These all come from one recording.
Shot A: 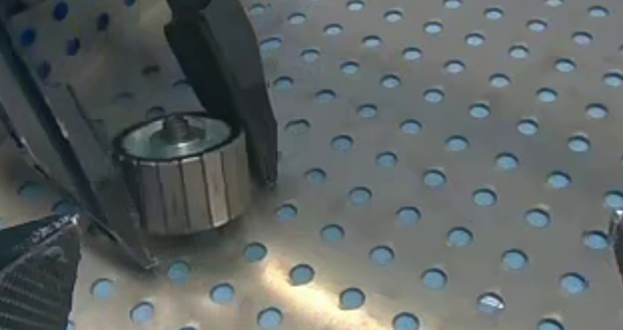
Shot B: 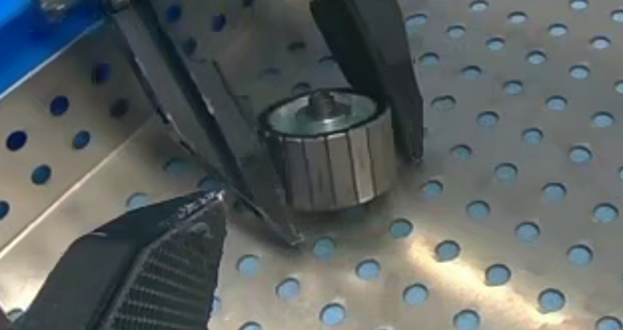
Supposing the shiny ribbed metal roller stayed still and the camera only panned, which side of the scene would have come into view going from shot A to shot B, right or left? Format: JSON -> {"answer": "left"}
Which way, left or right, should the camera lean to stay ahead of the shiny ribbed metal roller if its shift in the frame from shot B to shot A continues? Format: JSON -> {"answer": "left"}
